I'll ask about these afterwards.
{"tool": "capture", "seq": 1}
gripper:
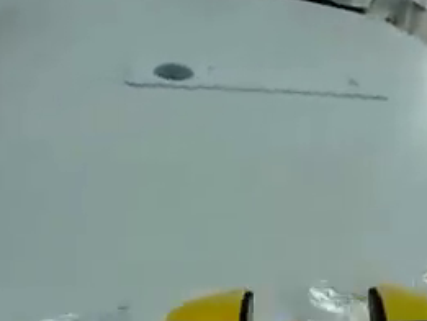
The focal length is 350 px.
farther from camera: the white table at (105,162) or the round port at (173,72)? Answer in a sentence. It would be the round port.
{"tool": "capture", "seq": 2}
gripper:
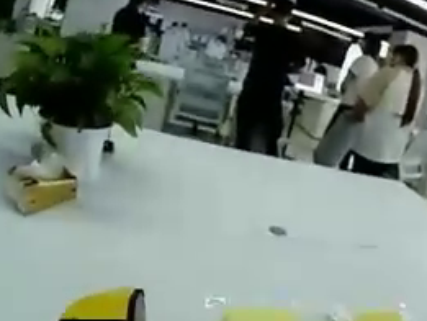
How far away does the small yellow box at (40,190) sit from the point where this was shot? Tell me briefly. About 57.0 cm.
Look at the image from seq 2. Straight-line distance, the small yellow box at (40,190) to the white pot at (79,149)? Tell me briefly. Looks like 13.6 cm.
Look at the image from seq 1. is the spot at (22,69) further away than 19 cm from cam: Yes.
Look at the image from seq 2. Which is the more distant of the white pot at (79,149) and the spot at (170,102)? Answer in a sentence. The spot at (170,102) is farther.
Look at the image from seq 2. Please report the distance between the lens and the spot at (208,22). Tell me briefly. Somewhere near 664.0 cm.
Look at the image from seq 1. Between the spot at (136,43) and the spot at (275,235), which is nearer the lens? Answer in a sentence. The spot at (275,235) is closer to the camera.
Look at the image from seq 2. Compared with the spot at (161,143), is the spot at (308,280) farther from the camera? No.
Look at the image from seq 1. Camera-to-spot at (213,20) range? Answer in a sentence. That's 53.5 cm.
